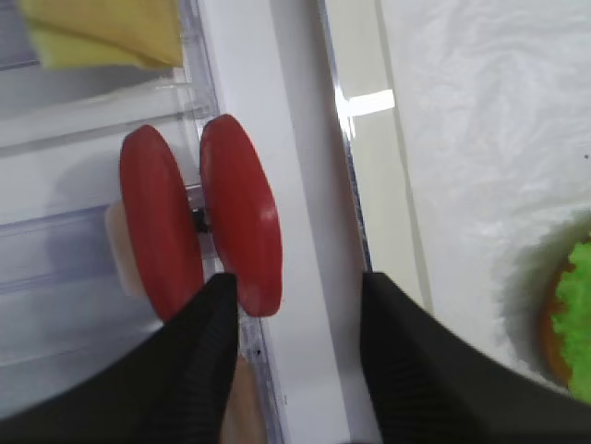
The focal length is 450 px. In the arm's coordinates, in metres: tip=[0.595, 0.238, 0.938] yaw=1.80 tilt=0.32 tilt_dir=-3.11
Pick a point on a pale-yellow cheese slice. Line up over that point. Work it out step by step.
Pale-yellow cheese slice: at (102, 31)
Where the gripper would land: (289, 268)
Gap right in the image: about -0.066 m
Gap up in the image: about 0.086 m
Image right, in the arm's axes = (cos(yaw), sin(yaw)) = (cos(1.80), sin(1.80)) = (-0.227, 0.974)
Image up, in the arm's axes = (-sin(yaw), cos(yaw)) = (-0.974, -0.227)
Move = gap right * image right + gap up * image up = -0.066 * (-0.227, 0.974) + 0.086 * (-0.974, -0.227) = (-0.069, -0.084) m
Goal = tip + move = (0.595, 0.238) + (-0.069, -0.084) = (0.526, 0.154) m
Distance to move = sqrt((-0.069)^2 + (-0.084)^2) = 0.109 m
Lined up already (within 0.02 m)? 0.109 >= 0.02, so no
